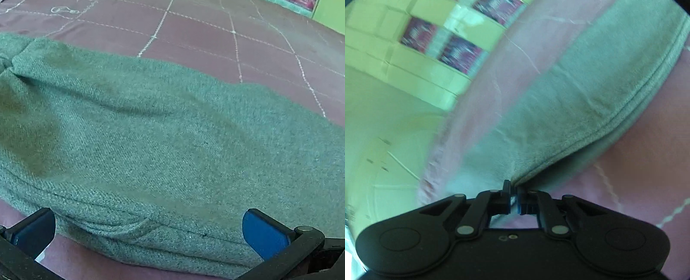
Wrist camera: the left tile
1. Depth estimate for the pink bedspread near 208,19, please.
58.4 centimeters
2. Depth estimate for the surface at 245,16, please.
73.1 centimeters
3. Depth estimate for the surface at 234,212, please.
19.2 centimeters
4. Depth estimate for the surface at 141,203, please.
14.7 centimeters
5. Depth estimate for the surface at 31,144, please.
17.4 centimeters
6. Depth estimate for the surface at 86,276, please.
13.8 centimeters
